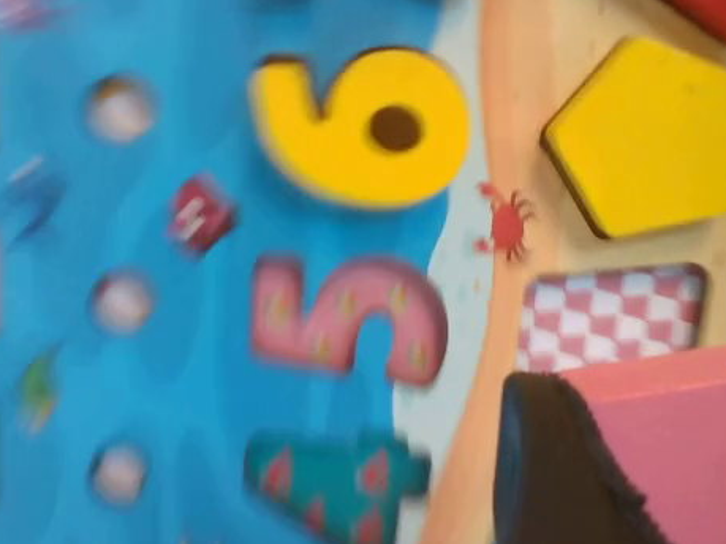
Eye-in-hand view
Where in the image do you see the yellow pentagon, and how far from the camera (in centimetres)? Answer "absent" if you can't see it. (655, 135), 17.0 centimeters
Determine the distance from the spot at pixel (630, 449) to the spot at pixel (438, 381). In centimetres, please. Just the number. 7.9
